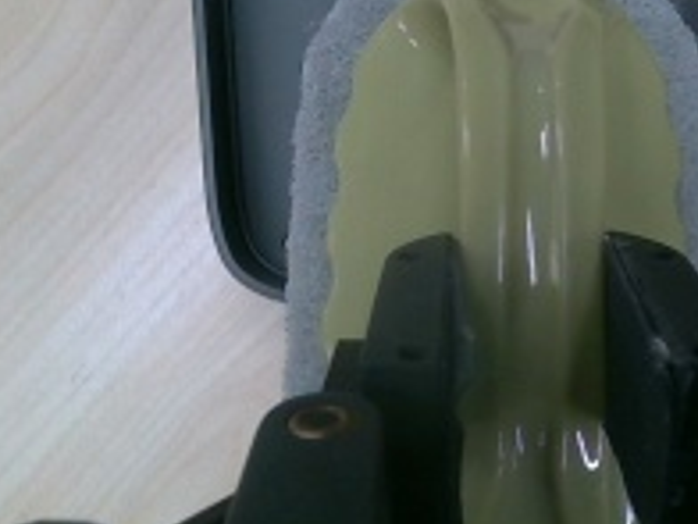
What's the depth to the arched handle at (525, 180)? [m] Answer in a sentence. It's 0.10 m away.
Camera-to-pixel (311, 26) range? [m] Tell me briefly. Roughly 0.24 m from the viewpoint.
Now find how far the arched handle at (525, 180) is from pixel (689, 212). [m] Tell me briefly. About 0.04 m.
please estimate depth for pixel (300, 322)
[m] Tell me briefly. Approximately 0.14 m.
In terms of distance to the camera, which is greater: pixel (454, 23) or pixel (137, 151)? Tell me briefly. Farther: pixel (137, 151)
which of pixel (689, 212) and pixel (589, 440) does the camera see from farther away
Answer in a sentence. It's pixel (689, 212).
what is distance of pixel (471, 411) to the camera
[m] Answer in a sentence. It's 0.10 m away.
Measure pixel (137, 151) to pixel (589, 440), straight line. [m] Tell me briefly. Around 0.19 m.
